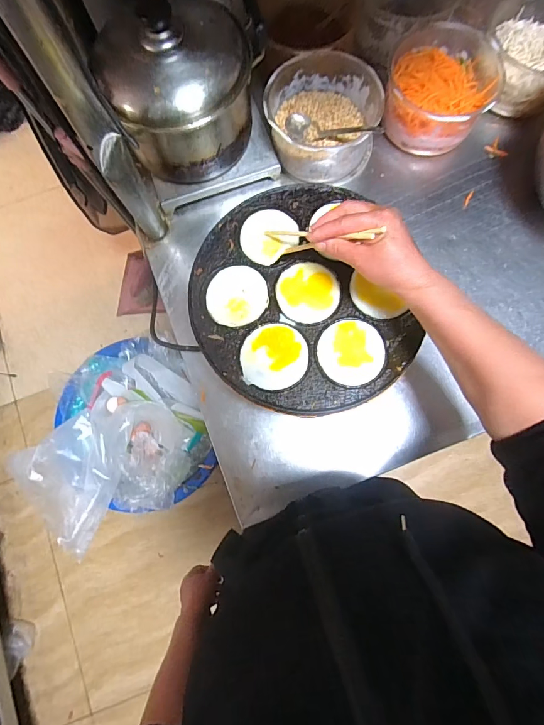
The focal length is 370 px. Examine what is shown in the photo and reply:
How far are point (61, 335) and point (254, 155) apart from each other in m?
1.172

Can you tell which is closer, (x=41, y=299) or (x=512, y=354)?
(x=512, y=354)

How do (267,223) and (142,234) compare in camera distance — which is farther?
(142,234)

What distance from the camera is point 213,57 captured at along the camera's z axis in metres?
0.477

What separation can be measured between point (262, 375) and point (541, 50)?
699mm

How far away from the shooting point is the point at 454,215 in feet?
2.061

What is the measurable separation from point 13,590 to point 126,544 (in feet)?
1.326

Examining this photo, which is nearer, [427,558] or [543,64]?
[427,558]

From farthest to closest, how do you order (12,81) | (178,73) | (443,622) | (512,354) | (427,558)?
(12,81) → (178,73) → (512,354) → (427,558) → (443,622)

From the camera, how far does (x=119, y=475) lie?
87.9 cm

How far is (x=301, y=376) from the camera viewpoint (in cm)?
48.4

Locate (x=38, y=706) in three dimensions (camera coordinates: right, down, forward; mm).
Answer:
(-758, 1118, 1207)

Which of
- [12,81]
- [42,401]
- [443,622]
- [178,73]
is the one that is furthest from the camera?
[42,401]

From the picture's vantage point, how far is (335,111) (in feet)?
2.025

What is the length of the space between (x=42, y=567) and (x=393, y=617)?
146.8cm

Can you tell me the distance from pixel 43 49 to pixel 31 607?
1.572 meters

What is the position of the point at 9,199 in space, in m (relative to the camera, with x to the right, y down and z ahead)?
(-1.121, -0.695, 1.583)

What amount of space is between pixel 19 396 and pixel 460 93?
1.595 meters

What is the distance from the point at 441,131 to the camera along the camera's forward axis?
595 millimetres

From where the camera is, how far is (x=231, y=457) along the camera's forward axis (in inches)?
22.42

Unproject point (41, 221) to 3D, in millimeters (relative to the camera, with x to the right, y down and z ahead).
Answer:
(-963, -588, 1549)

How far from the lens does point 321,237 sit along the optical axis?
0.399 metres

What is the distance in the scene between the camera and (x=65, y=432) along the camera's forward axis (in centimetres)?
89.9
